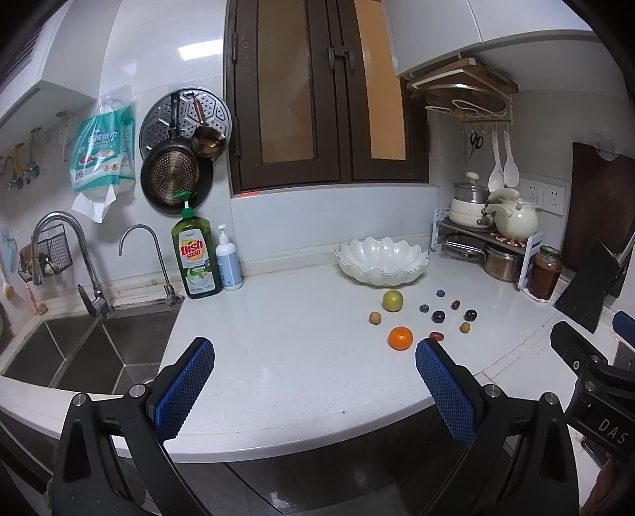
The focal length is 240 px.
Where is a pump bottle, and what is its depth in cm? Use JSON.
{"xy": [228, 260], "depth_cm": 64.6}
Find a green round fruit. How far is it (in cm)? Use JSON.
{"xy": [392, 300], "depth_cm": 52.5}
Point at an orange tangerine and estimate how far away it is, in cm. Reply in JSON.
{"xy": [400, 337], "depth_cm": 41.5}
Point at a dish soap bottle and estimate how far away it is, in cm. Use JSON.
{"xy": [196, 254], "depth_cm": 59.8}
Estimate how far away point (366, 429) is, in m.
0.296
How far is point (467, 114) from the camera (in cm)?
56.0
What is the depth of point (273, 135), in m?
0.714
